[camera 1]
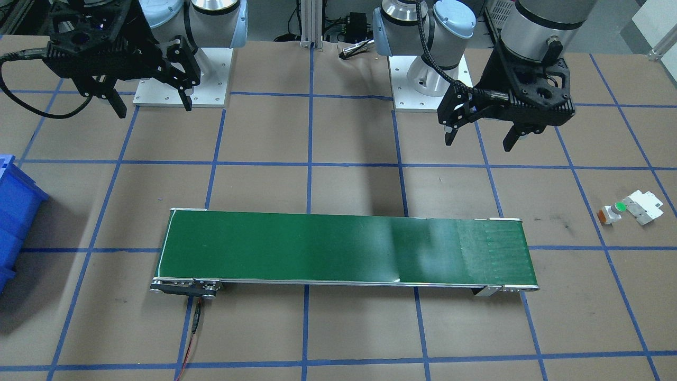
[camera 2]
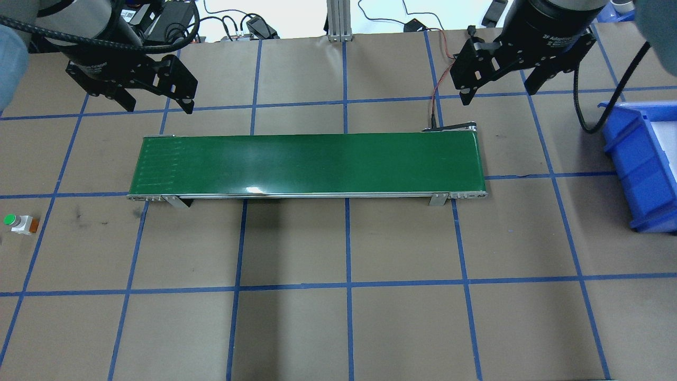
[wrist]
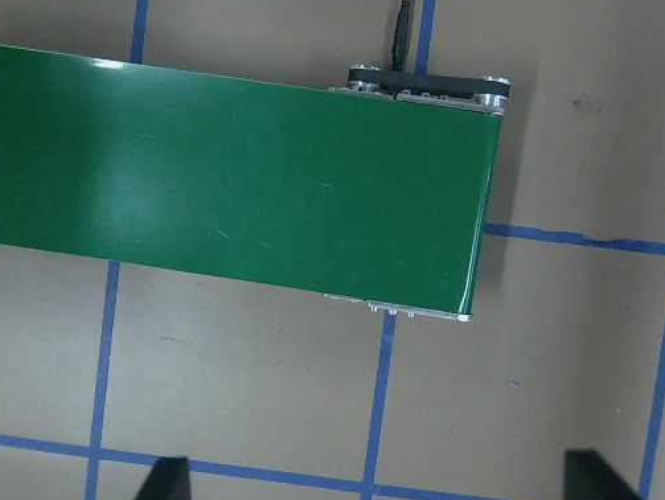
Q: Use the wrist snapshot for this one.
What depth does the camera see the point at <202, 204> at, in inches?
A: 17.9
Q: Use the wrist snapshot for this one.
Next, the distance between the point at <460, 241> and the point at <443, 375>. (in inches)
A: 5.5
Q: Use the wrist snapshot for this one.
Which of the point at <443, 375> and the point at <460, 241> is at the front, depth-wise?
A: point at <460, 241>
